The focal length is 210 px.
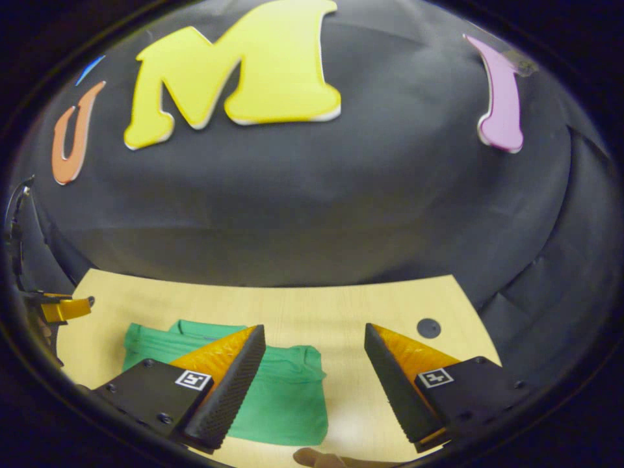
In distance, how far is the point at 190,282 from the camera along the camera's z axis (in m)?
0.425

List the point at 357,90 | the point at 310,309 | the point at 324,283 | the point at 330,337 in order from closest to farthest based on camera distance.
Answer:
1. the point at 357,90
2. the point at 330,337
3. the point at 310,309
4. the point at 324,283

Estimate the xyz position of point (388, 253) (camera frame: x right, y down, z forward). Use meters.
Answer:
(0.149, 0.043, 0.387)

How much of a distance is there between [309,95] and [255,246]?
286mm

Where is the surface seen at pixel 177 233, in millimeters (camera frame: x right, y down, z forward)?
(-247, -4, 327)

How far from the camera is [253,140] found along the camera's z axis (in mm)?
250

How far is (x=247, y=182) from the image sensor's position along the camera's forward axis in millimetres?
283

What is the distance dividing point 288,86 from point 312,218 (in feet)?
0.750

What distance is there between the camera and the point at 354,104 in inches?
8.76

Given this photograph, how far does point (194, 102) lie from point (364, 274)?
0.476 metres

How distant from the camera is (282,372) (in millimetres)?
263

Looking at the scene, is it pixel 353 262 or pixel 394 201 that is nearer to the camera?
pixel 394 201

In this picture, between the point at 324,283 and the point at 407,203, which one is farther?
the point at 324,283

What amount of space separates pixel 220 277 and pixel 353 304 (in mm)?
292

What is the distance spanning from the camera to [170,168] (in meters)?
0.258

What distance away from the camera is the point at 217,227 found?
326mm

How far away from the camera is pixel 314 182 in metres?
0.287

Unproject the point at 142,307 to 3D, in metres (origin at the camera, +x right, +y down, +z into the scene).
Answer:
(-0.402, 0.194, 0.338)

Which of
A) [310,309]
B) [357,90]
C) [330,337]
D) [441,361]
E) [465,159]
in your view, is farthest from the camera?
[310,309]

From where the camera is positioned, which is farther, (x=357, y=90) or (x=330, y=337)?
(x=330, y=337)

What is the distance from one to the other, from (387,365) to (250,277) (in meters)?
0.369

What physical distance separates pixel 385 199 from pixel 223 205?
0.250m

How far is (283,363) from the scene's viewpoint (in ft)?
0.921
